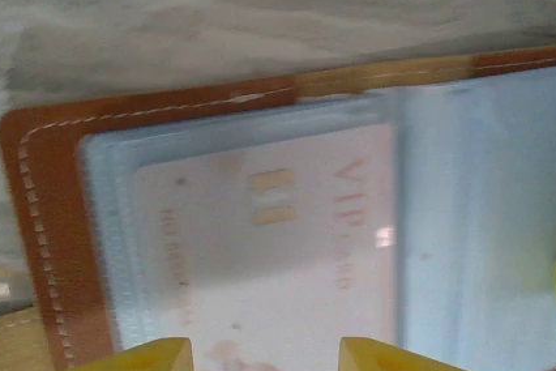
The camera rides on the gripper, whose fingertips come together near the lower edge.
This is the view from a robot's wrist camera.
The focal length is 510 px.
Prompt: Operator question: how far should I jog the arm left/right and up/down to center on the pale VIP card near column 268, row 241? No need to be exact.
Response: Translate 0 centimeters to the right and 1 centimeter up.

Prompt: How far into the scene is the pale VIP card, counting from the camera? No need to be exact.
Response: About 11 centimeters from the camera.

